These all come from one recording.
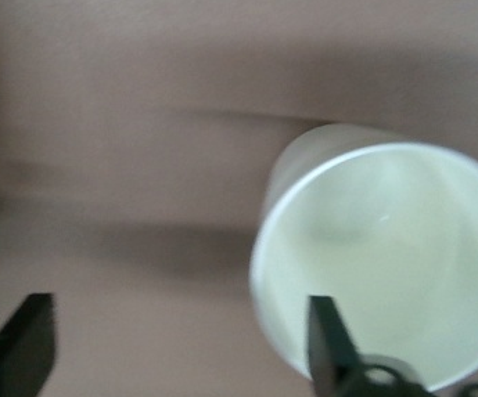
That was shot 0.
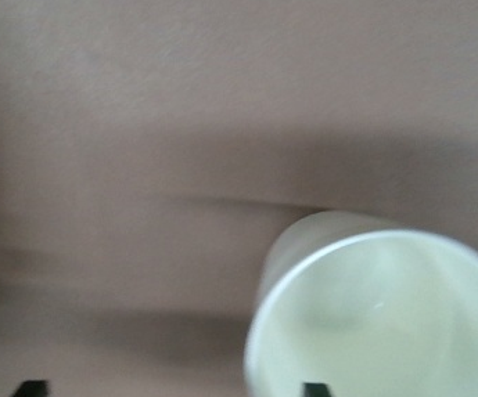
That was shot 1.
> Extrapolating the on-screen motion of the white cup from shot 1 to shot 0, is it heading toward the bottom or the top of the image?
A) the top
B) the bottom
A)
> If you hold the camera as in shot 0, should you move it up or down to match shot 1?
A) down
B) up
B)
